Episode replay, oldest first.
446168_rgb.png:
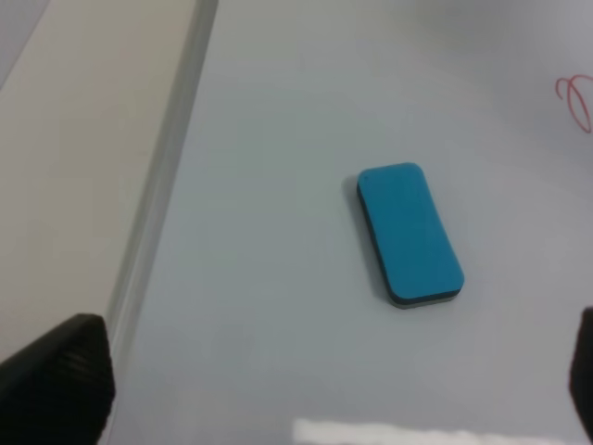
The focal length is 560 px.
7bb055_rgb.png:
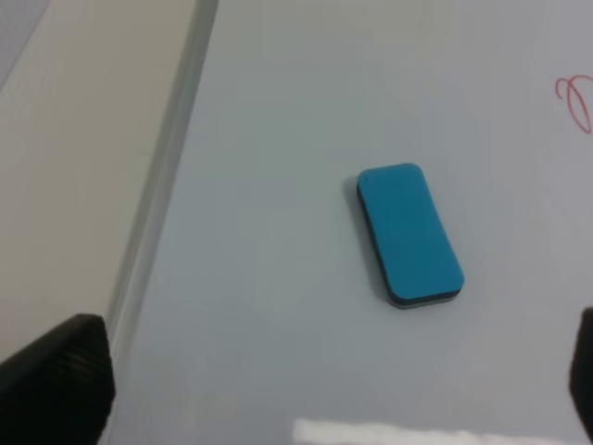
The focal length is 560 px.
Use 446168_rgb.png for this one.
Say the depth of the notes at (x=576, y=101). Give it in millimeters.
It's roughly 470 mm from the lens.
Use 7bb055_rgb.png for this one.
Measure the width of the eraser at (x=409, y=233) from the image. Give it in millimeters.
51 mm, roughly.
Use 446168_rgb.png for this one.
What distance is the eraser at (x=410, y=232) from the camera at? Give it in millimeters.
About 396 mm.
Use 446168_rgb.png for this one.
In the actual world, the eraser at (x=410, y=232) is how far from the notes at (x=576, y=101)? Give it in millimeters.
Just about 199 mm.
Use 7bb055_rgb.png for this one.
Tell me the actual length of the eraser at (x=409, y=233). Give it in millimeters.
It comes to about 108 mm.
